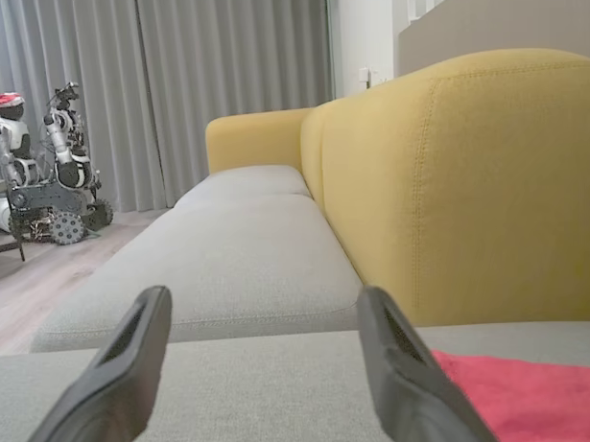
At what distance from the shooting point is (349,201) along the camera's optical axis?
1.067 meters

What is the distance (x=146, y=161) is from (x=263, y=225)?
2.958 metres

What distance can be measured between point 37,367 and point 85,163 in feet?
9.261

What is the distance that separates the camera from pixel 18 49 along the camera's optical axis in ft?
12.027

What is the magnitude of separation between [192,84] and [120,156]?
0.829 meters

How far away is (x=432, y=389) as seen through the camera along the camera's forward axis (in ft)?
0.256

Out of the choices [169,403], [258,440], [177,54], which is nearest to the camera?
[258,440]

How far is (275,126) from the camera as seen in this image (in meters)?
2.955

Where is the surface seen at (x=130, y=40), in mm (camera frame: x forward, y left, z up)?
(3691, 1271, 1394)

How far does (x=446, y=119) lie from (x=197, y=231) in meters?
0.713

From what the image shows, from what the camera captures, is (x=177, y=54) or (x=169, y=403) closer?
(x=169, y=403)

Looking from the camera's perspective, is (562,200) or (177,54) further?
(177,54)

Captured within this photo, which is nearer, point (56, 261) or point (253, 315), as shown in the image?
point (253, 315)

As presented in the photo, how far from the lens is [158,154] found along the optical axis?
12.682ft

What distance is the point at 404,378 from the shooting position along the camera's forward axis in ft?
0.266

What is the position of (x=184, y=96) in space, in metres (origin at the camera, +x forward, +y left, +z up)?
(3.788, 0.877, 0.985)

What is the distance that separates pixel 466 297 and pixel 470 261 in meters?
0.052

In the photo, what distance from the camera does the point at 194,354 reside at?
0.504m

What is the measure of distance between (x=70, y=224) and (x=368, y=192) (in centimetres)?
255.1

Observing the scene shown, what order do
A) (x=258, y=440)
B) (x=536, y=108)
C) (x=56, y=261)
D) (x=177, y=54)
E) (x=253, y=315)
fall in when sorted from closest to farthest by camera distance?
(x=258, y=440) → (x=536, y=108) → (x=253, y=315) → (x=56, y=261) → (x=177, y=54)

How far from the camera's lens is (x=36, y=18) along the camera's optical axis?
362.9 centimetres

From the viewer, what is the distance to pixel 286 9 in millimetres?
3701

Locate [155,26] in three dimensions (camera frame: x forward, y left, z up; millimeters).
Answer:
(3680, 1069, 1490)
